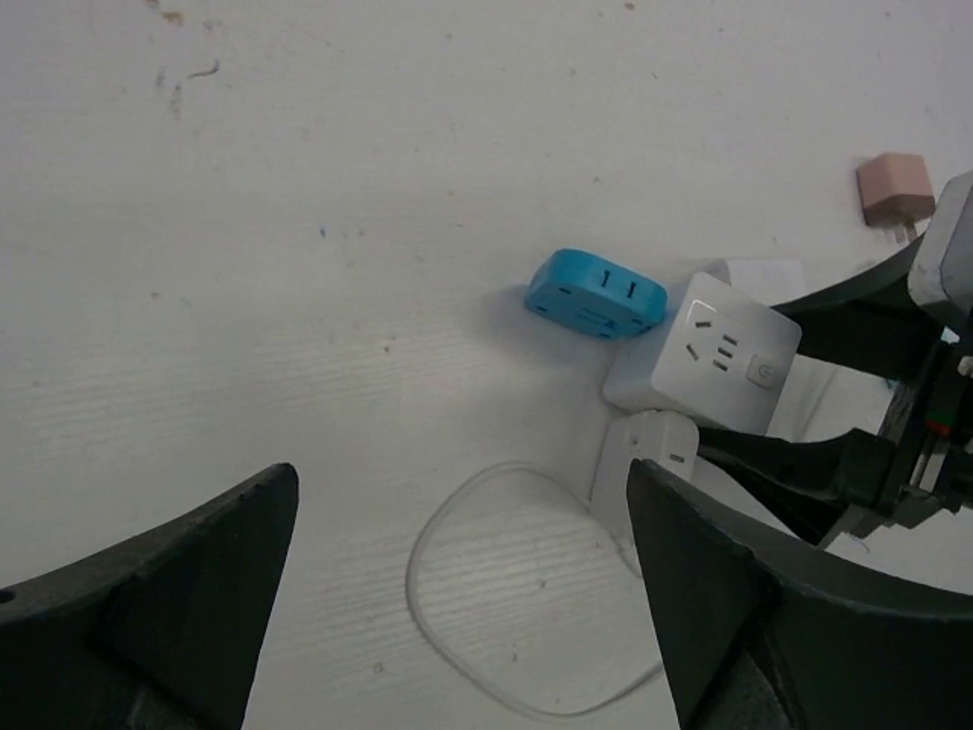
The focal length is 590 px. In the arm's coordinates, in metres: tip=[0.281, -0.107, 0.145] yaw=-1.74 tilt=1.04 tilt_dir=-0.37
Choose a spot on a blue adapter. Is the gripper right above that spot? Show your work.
Blue adapter: at (579, 289)
Where the gripper would land: (380, 469)
Offset right in the image ~ 0.072 m
Offset up in the image ~ 0.075 m
Image right, in the arm's axes = (cos(yaw), sin(yaw)) = (cos(-1.74), sin(-1.74)) = (-0.168, -0.986)
Image up, in the arm's axes = (-sin(yaw), cos(yaw)) = (0.986, -0.168)
Move = offset right * image right + offset up * image up = 0.072 * (-0.168, -0.986) + 0.075 * (0.986, -0.168) = (0.062, -0.084) m
Goal = tip + move = (0.281, -0.107) + (0.062, -0.084) = (0.343, -0.191) m
Distance to move = sqrt(0.062**2 + (-0.084)**2) = 0.104 m
Lined up (within 0.02 m)? 0.104 >= 0.02, so no
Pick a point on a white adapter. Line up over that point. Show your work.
White adapter: at (715, 364)
Where the gripper would land: (380, 469)
Offset right in the image ~ 0.130 m
Offset up in the image ~ 0.045 m
Image right, in the arm's axes = (cos(yaw), sin(yaw)) = (cos(-1.74), sin(-1.74)) = (-0.168, -0.986)
Image up, in the arm's axes = (-sin(yaw), cos(yaw)) = (0.986, -0.168)
Move = offset right * image right + offset up * image up = 0.130 * (-0.168, -0.986) + 0.045 * (0.986, -0.168) = (0.023, -0.136) m
Goal = tip + move = (0.281, -0.107) + (0.023, -0.136) = (0.304, -0.243) m
Distance to move = sqrt(0.023**2 + (-0.136)**2) = 0.138 m
Lined up before the move (within 0.02 m)? 0.138 >= 0.02, so no
